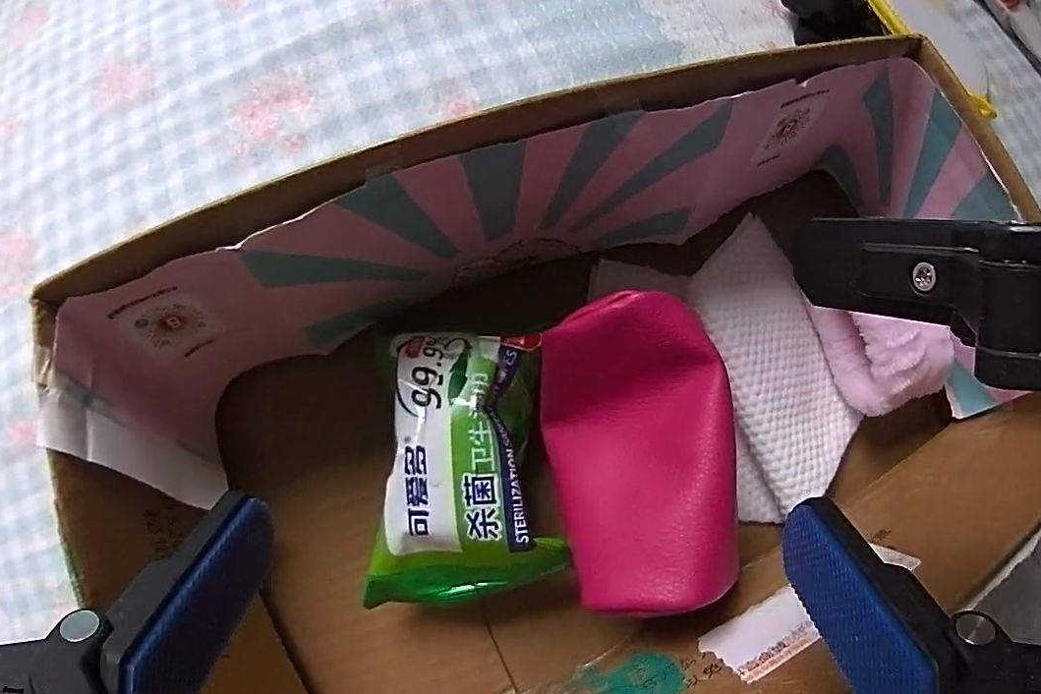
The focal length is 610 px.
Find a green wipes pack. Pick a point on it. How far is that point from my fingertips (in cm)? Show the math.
Where the fingertips would meet: pixel (530, 484), depth ≈ 13.1 cm
Green wipes pack: pixel (456, 539), depth ≈ 17.1 cm
Forward = object depth − fingertip depth = 17.1 − 13.1 = 4.0 cm
Right of the fingertips ≈ -2.2 cm
Down from the fingertips ≈ 2.8 cm
Total distance = √(forward² + right² + down²) = √(4.0² + (-2.2)² + 2.8²) = 5.4 cm
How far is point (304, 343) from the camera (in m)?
0.213
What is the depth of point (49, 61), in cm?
27.3
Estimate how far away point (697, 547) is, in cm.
15.6
